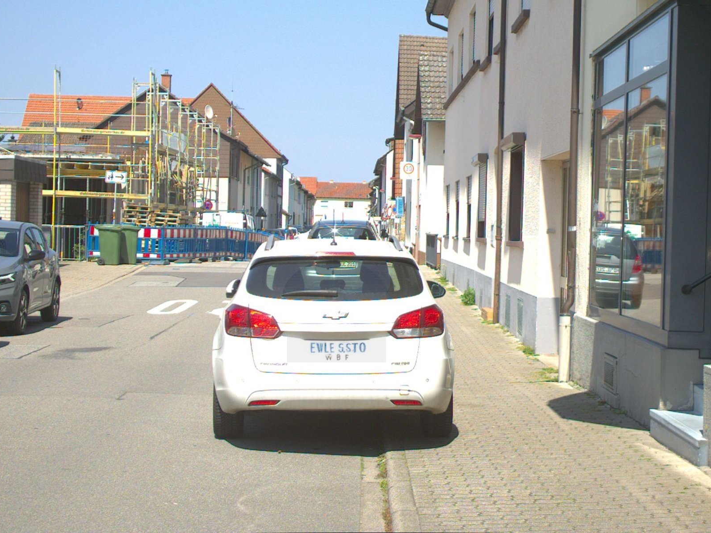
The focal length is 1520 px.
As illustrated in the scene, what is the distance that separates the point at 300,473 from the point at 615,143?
6227mm

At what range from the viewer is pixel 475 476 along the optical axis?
975cm

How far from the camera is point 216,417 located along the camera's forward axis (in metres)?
12.7

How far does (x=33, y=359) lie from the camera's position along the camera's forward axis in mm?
17166

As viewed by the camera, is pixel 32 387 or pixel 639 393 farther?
pixel 32 387

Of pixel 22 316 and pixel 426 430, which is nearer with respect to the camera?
pixel 426 430

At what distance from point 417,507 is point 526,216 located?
13.7 metres

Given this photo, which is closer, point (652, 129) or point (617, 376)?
point (617, 376)

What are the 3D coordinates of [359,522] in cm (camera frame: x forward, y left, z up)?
(844, -2, -141)

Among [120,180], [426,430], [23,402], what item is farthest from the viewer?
[120,180]

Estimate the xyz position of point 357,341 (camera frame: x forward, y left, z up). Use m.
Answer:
(10.57, -0.02, -0.52)

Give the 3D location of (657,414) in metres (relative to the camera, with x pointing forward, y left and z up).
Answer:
(11.60, -2.30, -1.12)

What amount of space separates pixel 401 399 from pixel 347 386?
395mm

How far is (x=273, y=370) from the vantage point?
10.5 meters

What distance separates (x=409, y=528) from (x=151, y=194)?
137 ft

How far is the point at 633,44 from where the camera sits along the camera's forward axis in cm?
1352

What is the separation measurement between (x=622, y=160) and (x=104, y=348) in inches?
272

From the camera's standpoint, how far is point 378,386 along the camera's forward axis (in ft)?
34.1

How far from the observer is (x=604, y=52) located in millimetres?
14944

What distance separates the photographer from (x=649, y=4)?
12.4 m

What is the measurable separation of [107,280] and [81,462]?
26.1 meters

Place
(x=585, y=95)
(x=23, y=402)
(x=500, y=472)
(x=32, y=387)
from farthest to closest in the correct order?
(x=585, y=95) → (x=32, y=387) → (x=23, y=402) → (x=500, y=472)

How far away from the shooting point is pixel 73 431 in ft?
37.5
